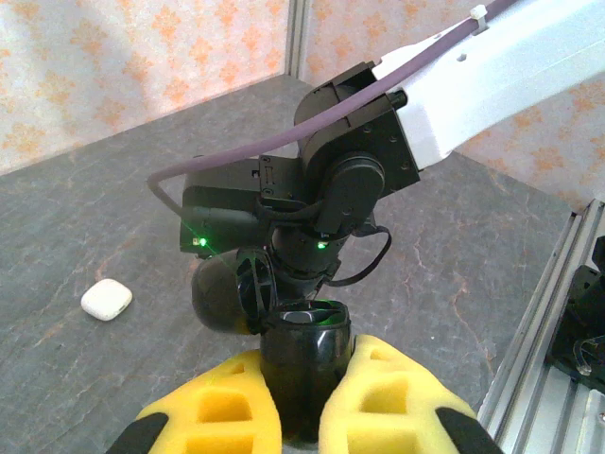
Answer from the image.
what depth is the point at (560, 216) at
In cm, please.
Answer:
Roughly 63.5 centimeters from the viewpoint.
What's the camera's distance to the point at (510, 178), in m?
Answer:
0.707 meters.
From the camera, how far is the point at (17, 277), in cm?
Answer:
Roughly 43.9 centimeters from the viewpoint.
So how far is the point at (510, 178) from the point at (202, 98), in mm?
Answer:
Best guess: 651 millimeters.
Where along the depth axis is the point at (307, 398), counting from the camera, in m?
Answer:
It's roughly 0.074 meters from the lens.
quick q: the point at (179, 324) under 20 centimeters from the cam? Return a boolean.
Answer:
False
